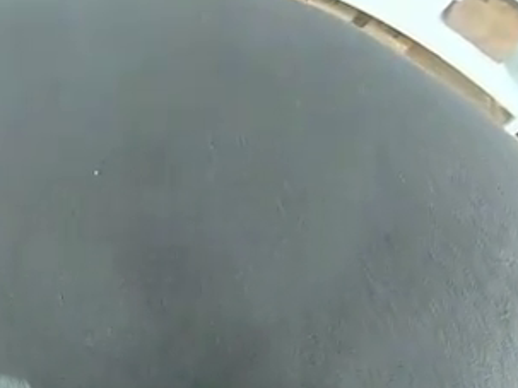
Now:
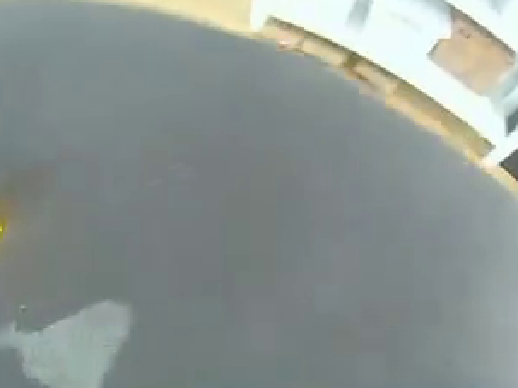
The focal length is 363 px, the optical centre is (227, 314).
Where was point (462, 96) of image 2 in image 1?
[478, 62]
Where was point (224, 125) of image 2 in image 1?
[165, 96]
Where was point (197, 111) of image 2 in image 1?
[127, 79]
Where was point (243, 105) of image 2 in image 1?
[197, 63]
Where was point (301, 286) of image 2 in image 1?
[274, 355]
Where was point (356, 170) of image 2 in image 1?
[369, 159]
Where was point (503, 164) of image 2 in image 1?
out of view
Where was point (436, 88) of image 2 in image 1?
[451, 51]
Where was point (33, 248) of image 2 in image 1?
out of view
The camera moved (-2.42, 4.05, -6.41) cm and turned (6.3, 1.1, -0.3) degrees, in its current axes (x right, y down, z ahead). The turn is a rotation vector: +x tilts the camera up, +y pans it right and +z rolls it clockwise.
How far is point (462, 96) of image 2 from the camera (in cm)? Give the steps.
Same point in image 1: (478, 62)
Lens distortion: too large to triangulate
Estimated depth ≈ 93.1 cm
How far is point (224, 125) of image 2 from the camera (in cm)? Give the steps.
Same point in image 1: (165, 96)
Lens distortion: too large to triangulate
Estimated depth ≈ 19.2 cm
